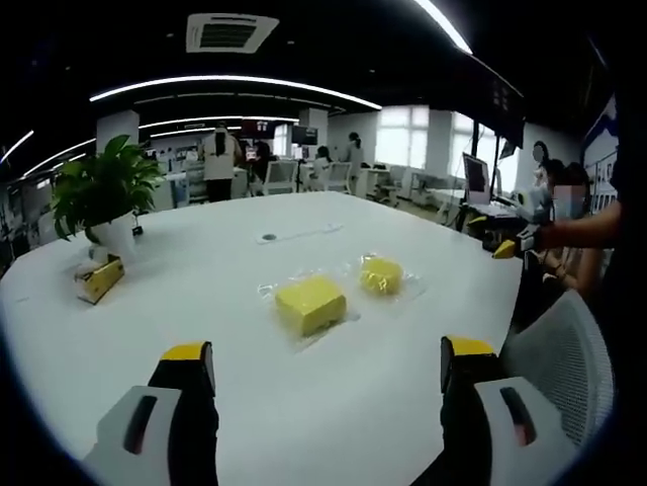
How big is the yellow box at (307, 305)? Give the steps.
Real size ≈ 9.6 cm
Edges: (282, 318), (339, 290)
Apparent size = √((339 - 282)² + (318 - 290)²) = 64 px
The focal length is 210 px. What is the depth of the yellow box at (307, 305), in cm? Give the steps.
Depth = focal length · real size / apparent size = 210 · 9.6 / 64 = 31.5 cm
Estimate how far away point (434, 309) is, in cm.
34.6
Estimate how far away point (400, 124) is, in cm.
477.7
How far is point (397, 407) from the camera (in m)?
0.18
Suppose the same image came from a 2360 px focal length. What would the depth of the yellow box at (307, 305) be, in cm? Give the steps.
Depth = focal length · real size / apparent size = 2360 · 9.6 / 64 = 354.0 cm
